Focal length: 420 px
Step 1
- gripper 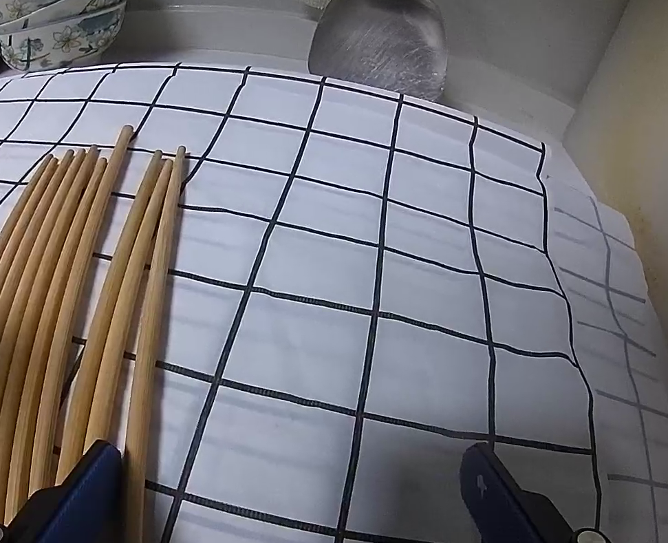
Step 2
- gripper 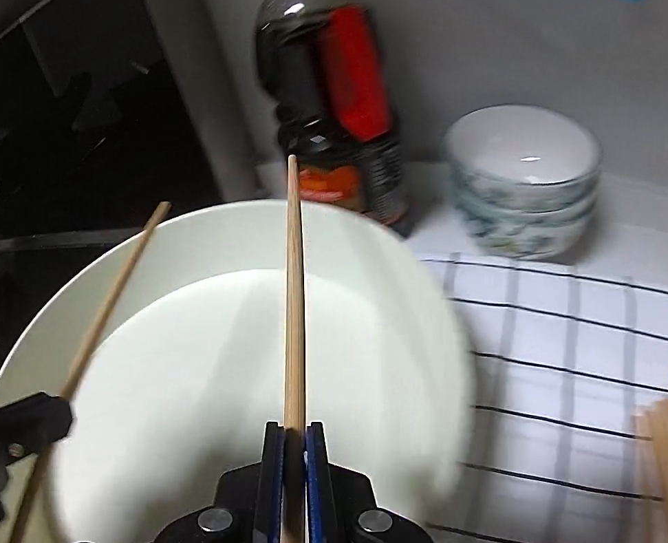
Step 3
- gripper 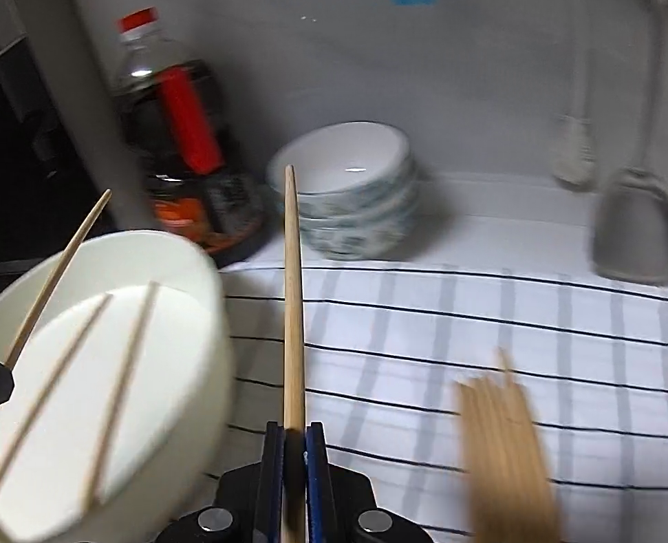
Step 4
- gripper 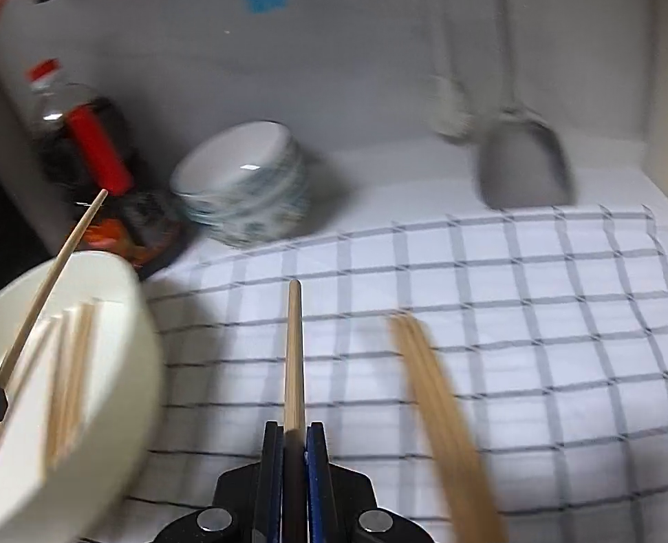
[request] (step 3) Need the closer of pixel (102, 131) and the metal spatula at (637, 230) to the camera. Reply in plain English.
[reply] Comparing how far pixel (102, 131) and the metal spatula at (637, 230) are from the camera, the nearer is the metal spatula at (637, 230).
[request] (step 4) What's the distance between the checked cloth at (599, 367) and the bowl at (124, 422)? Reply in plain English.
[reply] The vector from the checked cloth at (599, 367) to the bowl at (124, 422) has a length of 31.2 cm.
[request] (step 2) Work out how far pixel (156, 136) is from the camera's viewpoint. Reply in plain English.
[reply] The range from the camera to pixel (156, 136) is 35.7 cm.
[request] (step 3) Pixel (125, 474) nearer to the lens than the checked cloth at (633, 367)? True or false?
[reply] True.
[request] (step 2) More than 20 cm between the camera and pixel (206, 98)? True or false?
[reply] True.
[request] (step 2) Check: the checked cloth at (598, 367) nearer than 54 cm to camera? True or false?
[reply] True.
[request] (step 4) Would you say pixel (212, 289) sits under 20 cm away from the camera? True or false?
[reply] False.
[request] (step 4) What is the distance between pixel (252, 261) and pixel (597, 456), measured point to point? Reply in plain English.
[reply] Pixel (252, 261) and pixel (597, 456) sit about 31.2 cm from each other.
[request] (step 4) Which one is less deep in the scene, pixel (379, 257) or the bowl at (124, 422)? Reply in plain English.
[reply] In the comparison between pixel (379, 257) and the bowl at (124, 422), the closer to the camera is the bowl at (124, 422).
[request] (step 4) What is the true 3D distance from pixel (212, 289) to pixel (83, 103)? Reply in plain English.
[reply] Pixel (212, 289) and pixel (83, 103) are 22.6 cm apart.
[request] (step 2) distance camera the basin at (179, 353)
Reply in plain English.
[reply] Along the camera's viewing axis, the basin at (179, 353) is 27.6 cm out.
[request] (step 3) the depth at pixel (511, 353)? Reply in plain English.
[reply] Pixel (511, 353) is at a depth of 28.2 cm.
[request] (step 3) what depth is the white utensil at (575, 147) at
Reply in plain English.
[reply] The distance between the lens and the white utensil at (575, 147) is 33.1 cm.
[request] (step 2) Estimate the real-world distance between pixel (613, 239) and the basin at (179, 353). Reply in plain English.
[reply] Straight-line distance, pixel (613, 239) to the basin at (179, 353): 38.3 cm.
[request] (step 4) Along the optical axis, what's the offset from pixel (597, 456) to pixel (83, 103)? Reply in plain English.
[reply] Taking pixel (597, 456) as the reference, pixel (83, 103) is farther away by 13.4 cm.
